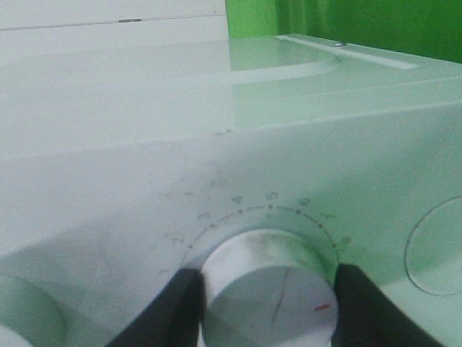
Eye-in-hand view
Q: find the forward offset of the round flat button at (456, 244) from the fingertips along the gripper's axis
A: 2 centimetres
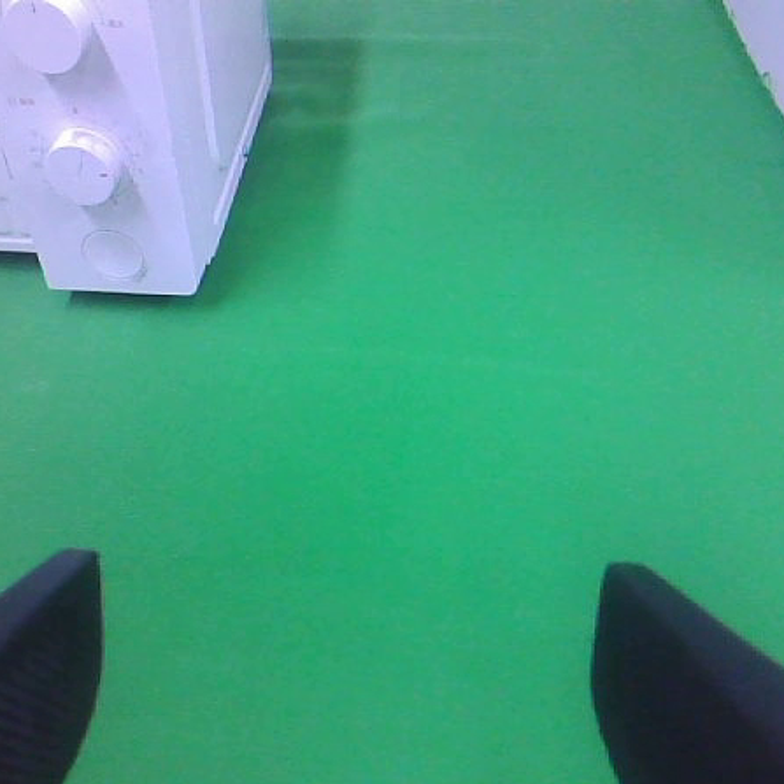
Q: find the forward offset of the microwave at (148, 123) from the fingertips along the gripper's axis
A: 37 centimetres
